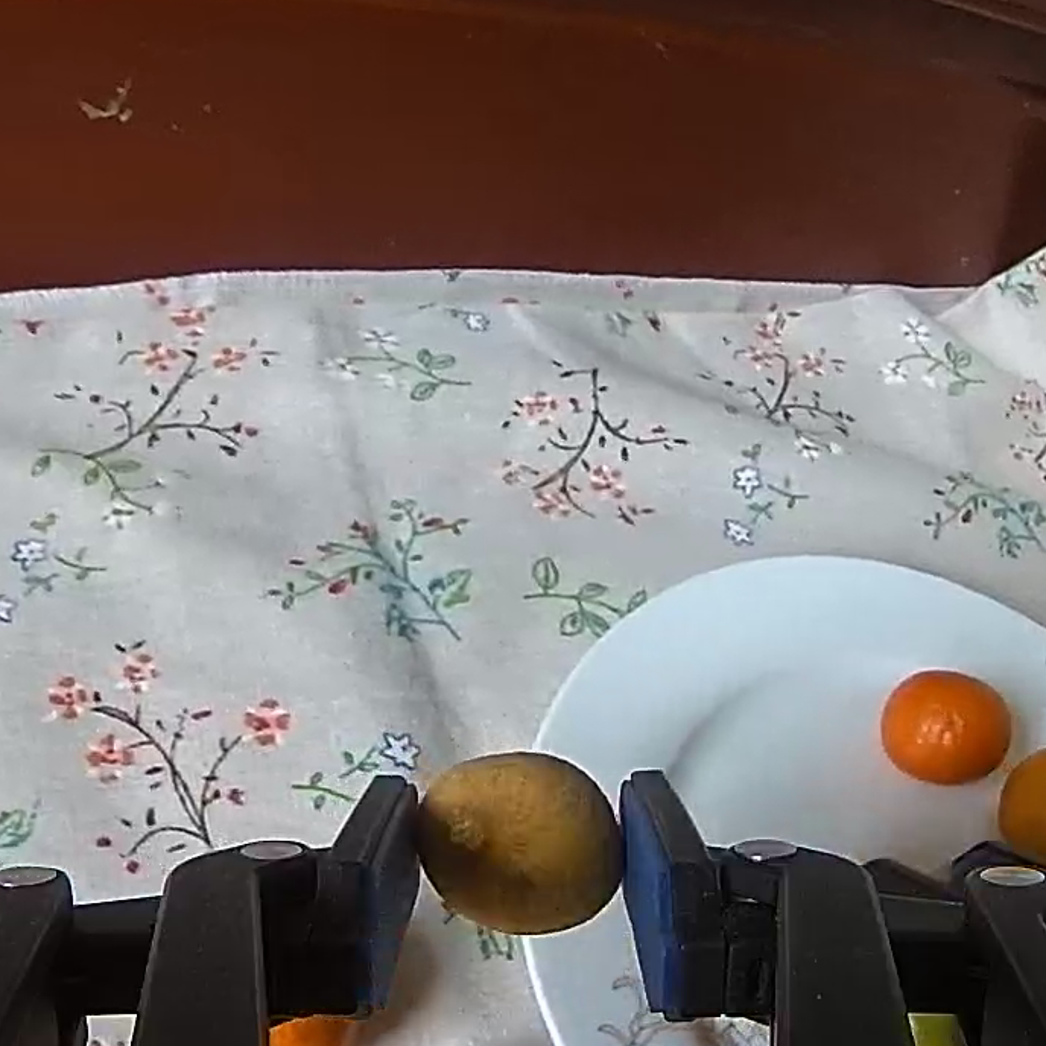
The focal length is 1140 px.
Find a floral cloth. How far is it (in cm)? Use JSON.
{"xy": [108, 586], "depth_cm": 26.0}
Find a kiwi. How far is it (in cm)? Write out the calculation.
Pixel: (513, 833)
Endpoints: (519, 753), (519, 934)
Size in pixels = 934 - 753 = 181 px
Real size ≈ 2.4 cm
Depth = focal length × real size / size in pixels = 1140 × 2.4 / 181 = 15.1 cm
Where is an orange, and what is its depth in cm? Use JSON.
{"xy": [944, 724], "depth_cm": 26.5}
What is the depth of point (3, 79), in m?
0.261
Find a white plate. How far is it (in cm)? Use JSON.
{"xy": [750, 683], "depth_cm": 27.9}
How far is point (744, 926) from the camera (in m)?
0.105
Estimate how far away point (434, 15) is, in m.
0.287
